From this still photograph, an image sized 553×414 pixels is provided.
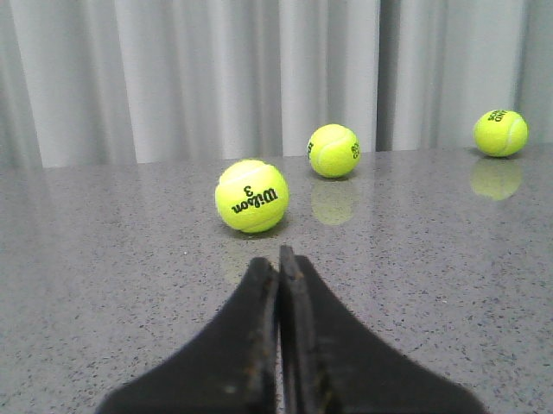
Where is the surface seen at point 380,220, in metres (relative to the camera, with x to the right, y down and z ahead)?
(0.100, 0.031, 0.411)

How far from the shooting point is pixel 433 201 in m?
0.453

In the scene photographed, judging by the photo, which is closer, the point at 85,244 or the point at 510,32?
the point at 85,244

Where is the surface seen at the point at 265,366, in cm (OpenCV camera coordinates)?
(-0.2, 2.9, 7.0)

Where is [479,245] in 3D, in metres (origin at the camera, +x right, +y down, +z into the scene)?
(0.167, 0.048, 0.353)

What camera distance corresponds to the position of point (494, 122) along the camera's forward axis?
0.575 m

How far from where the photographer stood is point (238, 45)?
61.7 cm

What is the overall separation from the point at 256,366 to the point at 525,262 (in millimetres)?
322

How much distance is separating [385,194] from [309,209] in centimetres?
9.5

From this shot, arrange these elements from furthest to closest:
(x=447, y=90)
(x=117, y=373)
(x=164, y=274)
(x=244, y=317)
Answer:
(x=447, y=90), (x=164, y=274), (x=117, y=373), (x=244, y=317)

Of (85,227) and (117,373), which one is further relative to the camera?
(85,227)

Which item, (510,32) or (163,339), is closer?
(163,339)

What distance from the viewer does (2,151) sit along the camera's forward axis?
0.666 m

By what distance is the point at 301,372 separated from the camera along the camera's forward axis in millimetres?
82

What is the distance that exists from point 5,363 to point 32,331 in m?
0.029

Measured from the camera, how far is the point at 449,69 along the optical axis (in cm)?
66.5

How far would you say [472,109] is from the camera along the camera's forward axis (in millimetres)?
671

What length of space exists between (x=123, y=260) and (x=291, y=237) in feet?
0.477

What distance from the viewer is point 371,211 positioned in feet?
1.421

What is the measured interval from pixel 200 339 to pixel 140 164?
62.9 cm

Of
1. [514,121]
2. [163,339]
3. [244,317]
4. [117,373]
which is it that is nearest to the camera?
[244,317]

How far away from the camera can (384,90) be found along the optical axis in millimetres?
666

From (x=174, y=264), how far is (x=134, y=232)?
0.087 metres
